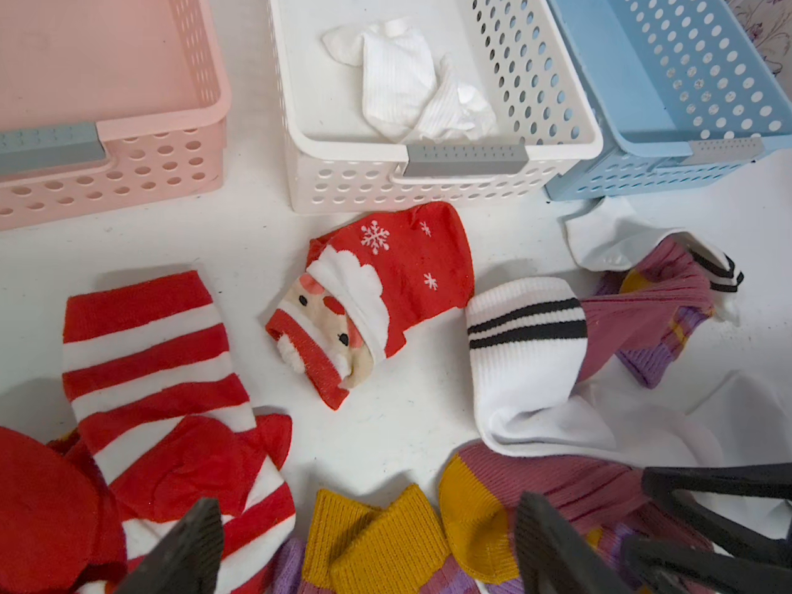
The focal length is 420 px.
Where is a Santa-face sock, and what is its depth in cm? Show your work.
Position in the image: (389, 275)
Edge pixels: (283, 358), (457, 216)
Apparent span = √((457 − 283)² + (358 − 216)²) = 225 px
Physical span ≈ 15.6 cm
Depth = focal length × physical span ÷ apparent span = 420 × 15.6 ÷ 225 = 29.1 cm
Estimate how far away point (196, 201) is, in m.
0.286
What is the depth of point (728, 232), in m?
0.411
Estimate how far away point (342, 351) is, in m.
0.248
